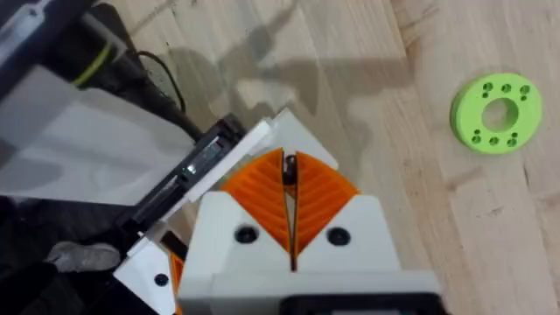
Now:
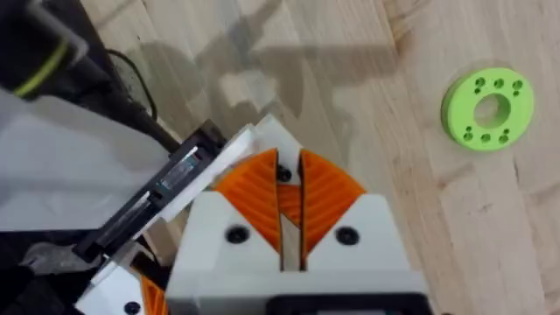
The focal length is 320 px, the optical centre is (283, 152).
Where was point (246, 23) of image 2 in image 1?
[265, 30]
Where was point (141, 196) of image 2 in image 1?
[170, 179]
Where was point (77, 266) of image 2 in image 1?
[97, 265]
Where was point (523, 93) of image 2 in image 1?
[531, 97]
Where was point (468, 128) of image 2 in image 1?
[476, 131]
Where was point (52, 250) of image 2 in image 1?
[76, 249]
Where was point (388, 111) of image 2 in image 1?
[398, 114]
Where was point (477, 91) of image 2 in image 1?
[485, 95]
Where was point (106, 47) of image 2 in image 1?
[138, 51]
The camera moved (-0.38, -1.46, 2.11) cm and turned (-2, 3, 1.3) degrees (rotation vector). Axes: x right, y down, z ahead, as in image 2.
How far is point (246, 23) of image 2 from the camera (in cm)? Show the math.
Match in image 1: (265, 30)
Lens distortion: small
Corrected for the turn = (265, 30) rotated by (2, -3, -1.3) degrees = (245, 17)
Disparity in y = 17 - 23 = -6 px, too small to triangulate
Depth by eye ≈ 33.0 cm
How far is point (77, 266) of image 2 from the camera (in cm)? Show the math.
Match in image 1: (97, 265)
Lens distortion: small
Corrected for the turn = (97, 265) rotated by (2, -3, -1.3) degrees = (79, 260)
Disparity in y = 260 - 266 = -6 px, too small to triangulate
Depth by eye ≈ 132.4 cm
